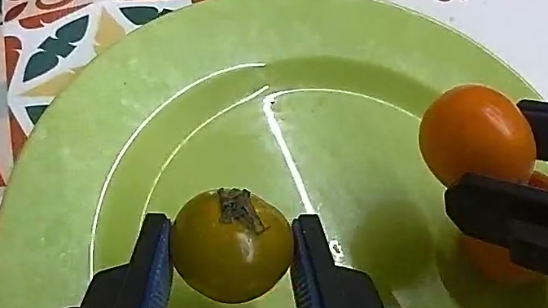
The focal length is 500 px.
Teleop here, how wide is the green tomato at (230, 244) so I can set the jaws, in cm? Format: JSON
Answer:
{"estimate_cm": 2.7}
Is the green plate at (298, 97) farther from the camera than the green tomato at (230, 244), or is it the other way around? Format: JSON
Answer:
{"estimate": "green plate"}
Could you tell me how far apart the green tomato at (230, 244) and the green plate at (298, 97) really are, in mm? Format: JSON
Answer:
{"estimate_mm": 100}
